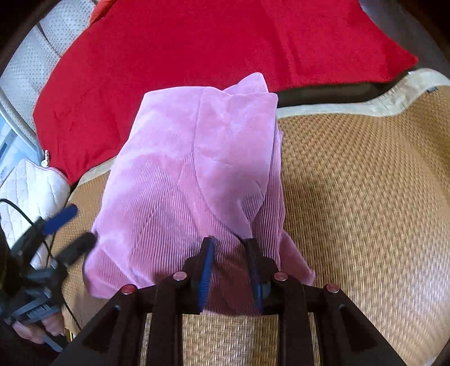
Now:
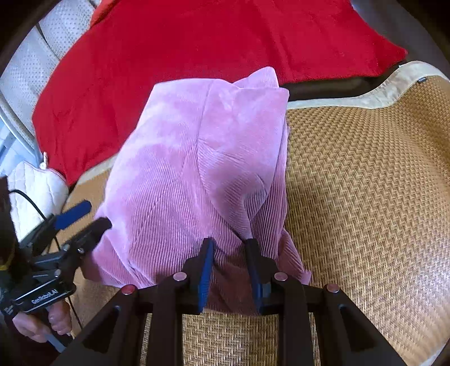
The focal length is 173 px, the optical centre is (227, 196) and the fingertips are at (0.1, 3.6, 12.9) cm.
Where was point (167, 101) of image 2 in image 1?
[159, 110]
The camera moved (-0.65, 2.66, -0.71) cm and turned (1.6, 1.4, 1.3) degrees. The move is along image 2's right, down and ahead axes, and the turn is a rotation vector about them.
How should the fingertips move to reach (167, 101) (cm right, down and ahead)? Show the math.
Match in image 1: (159, 110)
Lens distortion: too large to triangulate
Depth ~ 17.0 cm
Right of the camera ~ -6.9 cm
Down from the camera ~ -11.1 cm
From the fingertips = (right, down, depth) - fingertips = (-6.9, -11.1, 17.0) - (0.1, 3.6, 12.9) = (-7.0, -14.7, 4.1) cm
Would closing now pinch that exact spot? no
